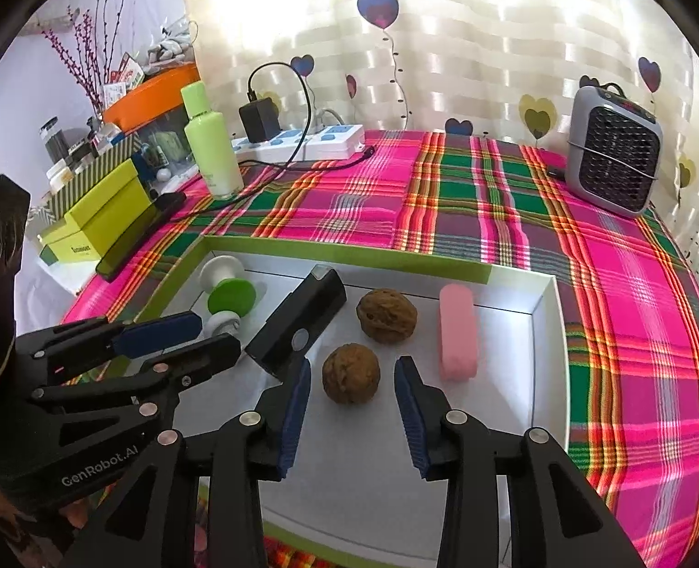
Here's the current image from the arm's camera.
[request] Could you figure out which of pixel (407, 235) and pixel (224, 437) is farther away?
A: pixel (407, 235)
B: pixel (224, 437)
[reply] A: pixel (407, 235)
[request] Could you figure out which of pixel (196, 387) and pixel (368, 129) is farther away?
A: pixel (368, 129)
B: pixel (196, 387)
[reply] A: pixel (368, 129)
[request] Could you figure out which of pixel (290, 194) and pixel (543, 227) is farther away?
A: pixel (543, 227)
B: pixel (290, 194)
[reply] B: pixel (290, 194)
[request] Estimate how far pixel (196, 387) lies from pixel (407, 235) in the physical scene.
A: 0.084 m
B: 0.183 m
C: 0.039 m
D: 0.397 m
[reply] B: 0.183 m
